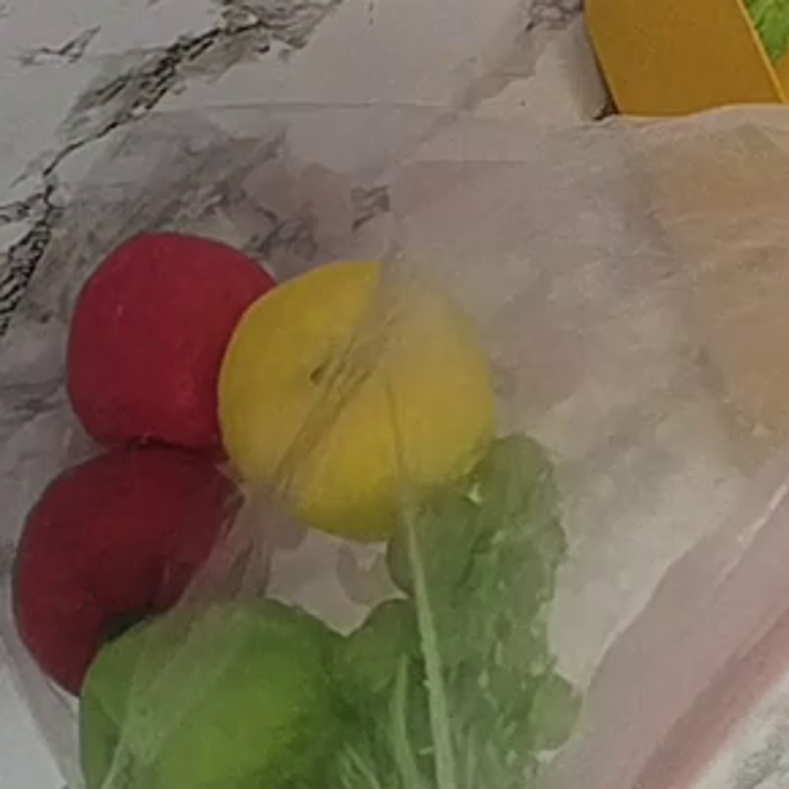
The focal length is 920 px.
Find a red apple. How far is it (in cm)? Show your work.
Location: (159, 311)
Edge pixels: (126, 443), (191, 238)
Apparent span = sqrt((191 - 126)^2 + (443 - 238)^2) = 215 px
True span ≈ 6.7 cm
Distance from the camera = focal length * true span / apparent span = 920 * 6.7 / 215 = 28.7 cm
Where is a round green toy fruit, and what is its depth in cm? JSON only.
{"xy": [208, 706], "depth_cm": 19.5}
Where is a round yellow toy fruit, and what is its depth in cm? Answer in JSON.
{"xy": [341, 412], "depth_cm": 22.9}
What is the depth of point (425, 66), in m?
0.383
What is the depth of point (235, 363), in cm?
24.7
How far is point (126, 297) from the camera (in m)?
0.275
